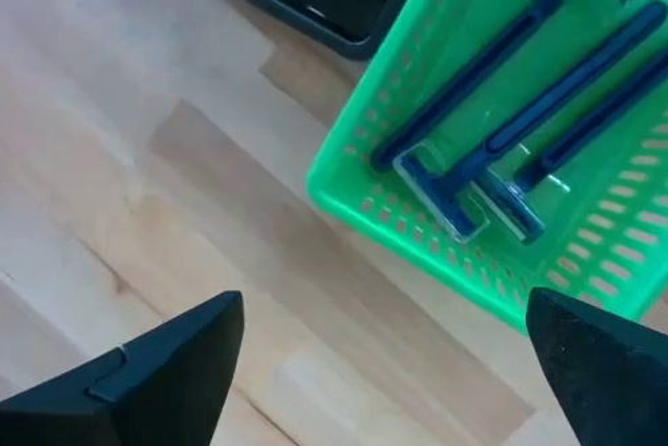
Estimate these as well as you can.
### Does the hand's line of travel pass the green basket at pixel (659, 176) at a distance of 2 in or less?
no

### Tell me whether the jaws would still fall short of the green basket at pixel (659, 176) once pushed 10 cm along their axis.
no

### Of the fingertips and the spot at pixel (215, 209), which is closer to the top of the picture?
the spot at pixel (215, 209)

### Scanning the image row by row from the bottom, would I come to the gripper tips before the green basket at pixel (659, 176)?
yes

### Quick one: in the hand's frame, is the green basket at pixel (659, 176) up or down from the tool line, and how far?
0.9 in up

